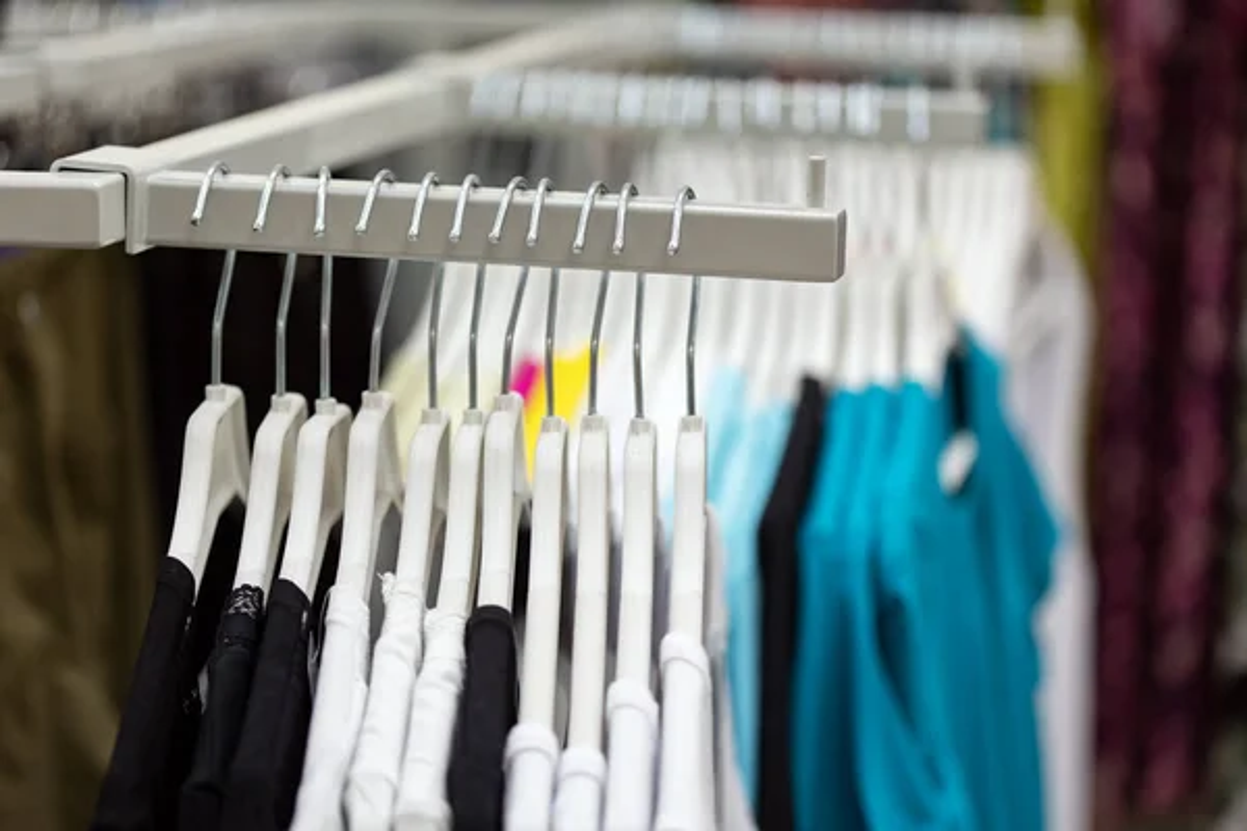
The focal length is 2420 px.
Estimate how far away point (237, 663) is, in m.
0.930
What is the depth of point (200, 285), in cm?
141.8
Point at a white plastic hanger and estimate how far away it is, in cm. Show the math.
Location: (593, 545)
Edge pixels: (589, 744), (597, 183)
Size in pixels = √((597 − 589)² + (744 − 183)²) = 561 px
True size ≈ 22.3 cm
Depth = focal length × true size / size in pixels = 2420 × 22.3 / 561 = 96.2 cm
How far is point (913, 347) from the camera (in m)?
1.290
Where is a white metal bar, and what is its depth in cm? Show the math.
Location: (562, 210)
Edge pixels: (150, 210), (842, 248)
Size in pixels = √((842 − 150)² + (248 − 210)²) = 693 px
True size ≈ 27.2 cm
Depth = focal length × true size / size in pixels = 2420 × 27.2 / 693 = 95.0 cm
